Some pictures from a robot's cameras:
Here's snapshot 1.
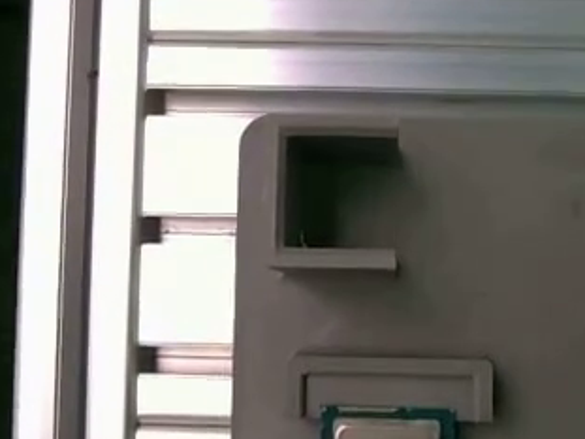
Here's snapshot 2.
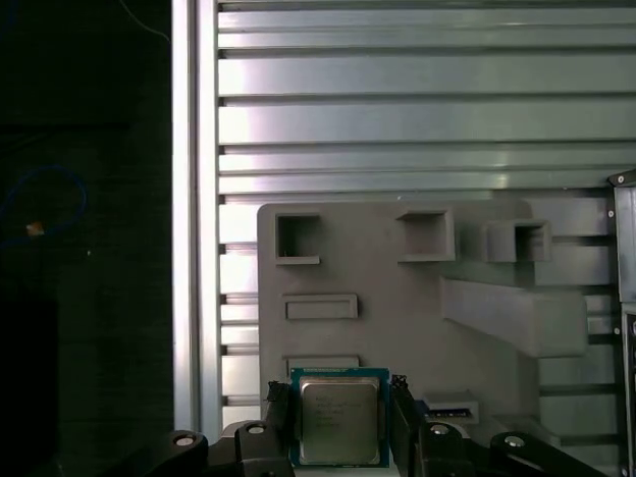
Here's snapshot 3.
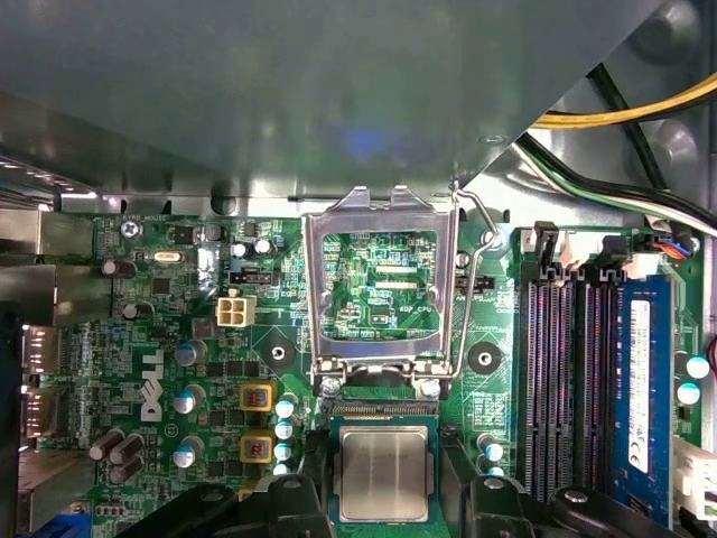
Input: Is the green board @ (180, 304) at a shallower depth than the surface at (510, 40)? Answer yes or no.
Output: no
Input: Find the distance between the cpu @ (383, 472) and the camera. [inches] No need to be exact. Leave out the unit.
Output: 6
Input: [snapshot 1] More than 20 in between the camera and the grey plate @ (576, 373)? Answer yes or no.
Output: no
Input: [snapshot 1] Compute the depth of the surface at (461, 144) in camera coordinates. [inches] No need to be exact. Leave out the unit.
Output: 9
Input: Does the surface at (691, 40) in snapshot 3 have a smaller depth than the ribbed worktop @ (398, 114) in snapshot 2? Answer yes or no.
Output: yes
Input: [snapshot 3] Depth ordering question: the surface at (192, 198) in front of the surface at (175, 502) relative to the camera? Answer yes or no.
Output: no
